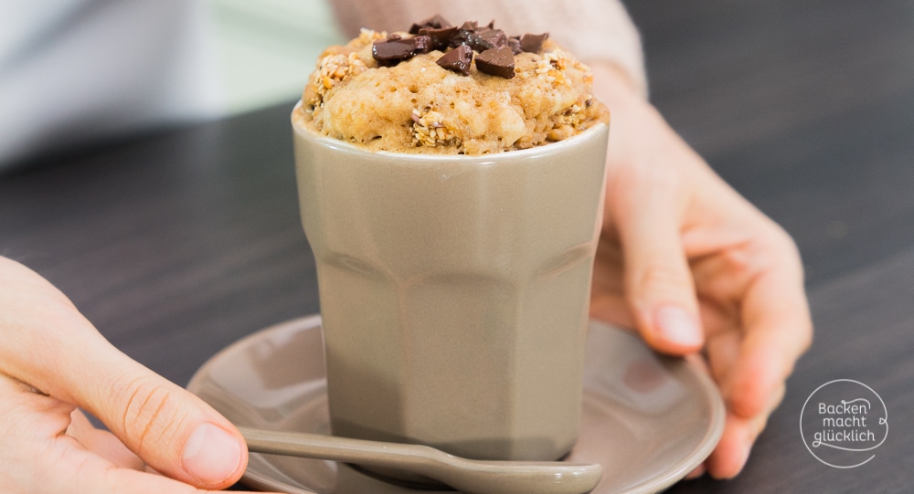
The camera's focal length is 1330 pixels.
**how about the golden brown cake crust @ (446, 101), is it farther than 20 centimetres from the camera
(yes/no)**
yes

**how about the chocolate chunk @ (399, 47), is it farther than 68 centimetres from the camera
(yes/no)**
no

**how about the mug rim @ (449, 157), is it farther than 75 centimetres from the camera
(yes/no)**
no

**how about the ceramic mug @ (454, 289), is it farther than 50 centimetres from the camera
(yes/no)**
no

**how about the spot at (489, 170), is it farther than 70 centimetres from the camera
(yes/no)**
no

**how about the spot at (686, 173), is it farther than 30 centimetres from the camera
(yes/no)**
yes

